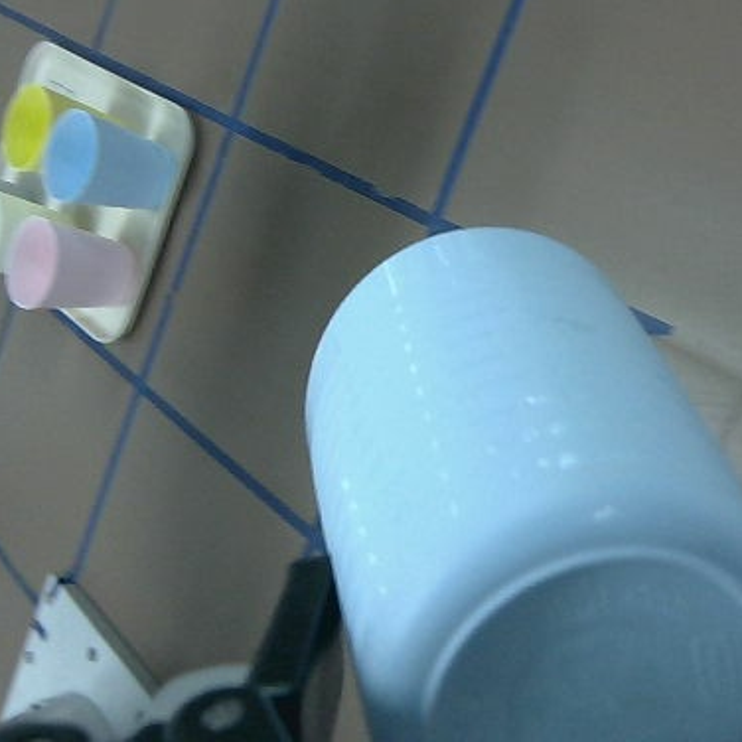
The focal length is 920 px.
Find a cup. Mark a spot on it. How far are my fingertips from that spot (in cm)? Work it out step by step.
Where the fingertips would meet: pixel (539, 598), depth ≈ 16.0 cm
Cup: pixel (101, 164), depth ≈ 72.8 cm
Forward = object depth - fingertip depth = 72.8 - 16.0 = 56.8 cm
Right of the fingertips ≈ -30.5 cm
Down from the fingertips ≈ -14.0 cm
Distance = sqrt(forward^2 + right^2 + down^2) = sqrt(56.8^2 + (-30.5)^2 + (-14.0)^2) = 66.0 cm
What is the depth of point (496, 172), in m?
0.592
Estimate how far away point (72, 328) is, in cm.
86.4
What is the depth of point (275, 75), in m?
0.736
